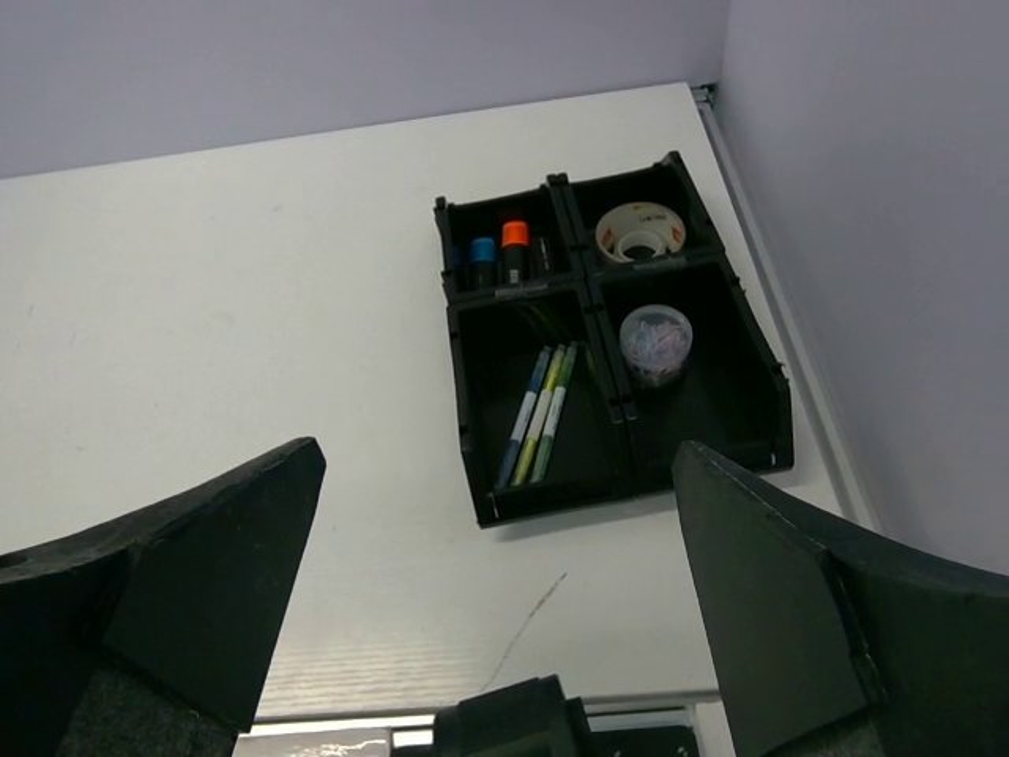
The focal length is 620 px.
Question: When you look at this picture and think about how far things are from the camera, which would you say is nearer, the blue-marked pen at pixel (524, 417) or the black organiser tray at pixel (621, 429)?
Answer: The black organiser tray is closer.

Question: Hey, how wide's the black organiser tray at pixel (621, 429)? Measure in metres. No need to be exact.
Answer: It measures about 0.24 metres.

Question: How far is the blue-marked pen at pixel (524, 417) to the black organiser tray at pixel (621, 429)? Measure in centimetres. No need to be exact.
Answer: Just about 11 centimetres.

